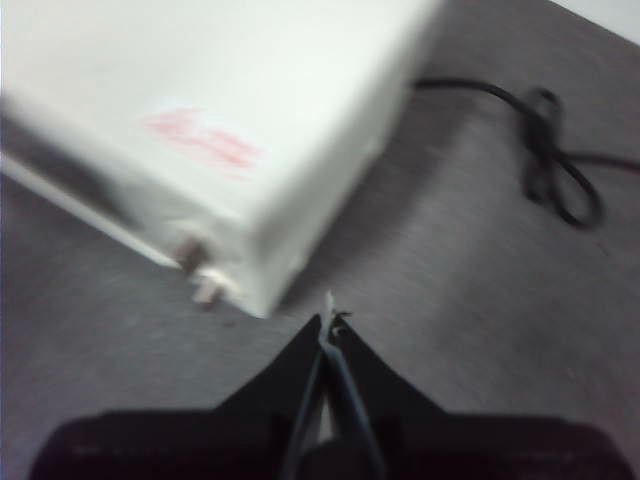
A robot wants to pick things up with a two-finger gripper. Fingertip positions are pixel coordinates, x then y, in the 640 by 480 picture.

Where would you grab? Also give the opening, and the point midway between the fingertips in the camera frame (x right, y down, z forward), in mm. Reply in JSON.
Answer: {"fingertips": [[513, 178], [558, 129]], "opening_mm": 82, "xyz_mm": [204, -83, 442]}

